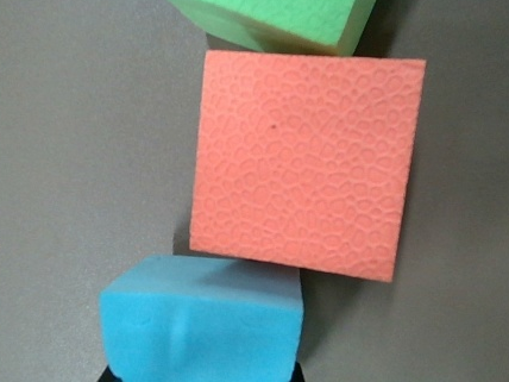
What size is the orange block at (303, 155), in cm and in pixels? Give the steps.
Physical size ≈ 6.1 cm
Opposite edges: (199, 140), (409, 171)
Apparent size = √((409 - 199)² + (171 - 140)²) = 212 px
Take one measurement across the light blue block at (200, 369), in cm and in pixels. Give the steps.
Physical size ≈ 5.5 cm
Opposite edges: (107, 356), (287, 381)
Apparent size = √((287 - 107)² + (381 - 356)²) = 182 px
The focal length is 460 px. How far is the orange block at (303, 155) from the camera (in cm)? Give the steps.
Distance = focal length × physical size / apparent size = 460 × 6.1 / 212 = 13.2 cm
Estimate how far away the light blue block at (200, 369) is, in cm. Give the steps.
Distance = focal length × physical size / apparent size = 460 × 5.5 / 182 = 13.9 cm
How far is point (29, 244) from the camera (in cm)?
21.2
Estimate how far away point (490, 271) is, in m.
0.19
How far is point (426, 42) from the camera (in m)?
0.18
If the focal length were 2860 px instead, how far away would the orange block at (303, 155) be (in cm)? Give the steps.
Distance = focal length × physical size / apparent size = 2860 × 6.1 / 212 = 82.3 cm
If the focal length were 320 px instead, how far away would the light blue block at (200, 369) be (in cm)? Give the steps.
Distance = focal length × physical size / apparent size = 320 × 5.5 / 182 = 9.7 cm
